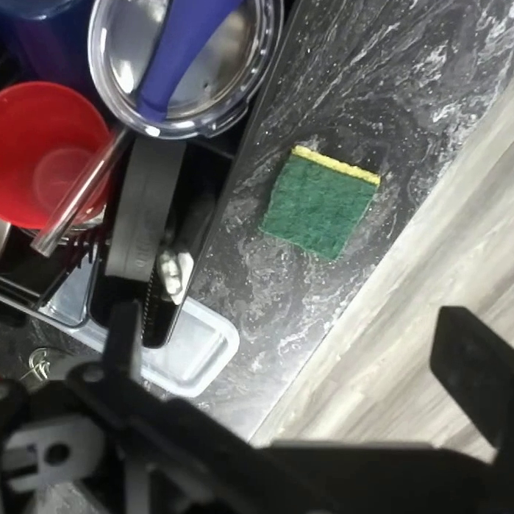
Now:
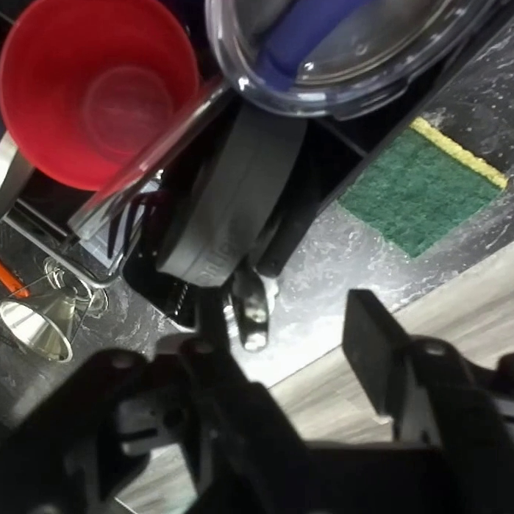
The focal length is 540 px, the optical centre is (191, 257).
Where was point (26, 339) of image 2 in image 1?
hidden
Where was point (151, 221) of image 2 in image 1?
[100, 251]
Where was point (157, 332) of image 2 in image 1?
hidden
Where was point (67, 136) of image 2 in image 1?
[24, 203]
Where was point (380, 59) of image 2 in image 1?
[224, 92]
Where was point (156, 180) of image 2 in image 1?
[95, 214]
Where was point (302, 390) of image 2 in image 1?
hidden
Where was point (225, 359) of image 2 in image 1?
on the gripper
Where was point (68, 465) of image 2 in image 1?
on the gripper
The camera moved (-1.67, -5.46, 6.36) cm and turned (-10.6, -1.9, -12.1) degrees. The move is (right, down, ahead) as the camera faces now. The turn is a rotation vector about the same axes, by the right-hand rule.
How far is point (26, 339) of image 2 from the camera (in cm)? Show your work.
Match in image 1: hidden, so can't triangulate
Depth ≈ 71.5 cm
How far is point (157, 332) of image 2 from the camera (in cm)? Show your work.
Match in image 1: hidden, so can't triangulate
Depth ≈ 70.4 cm
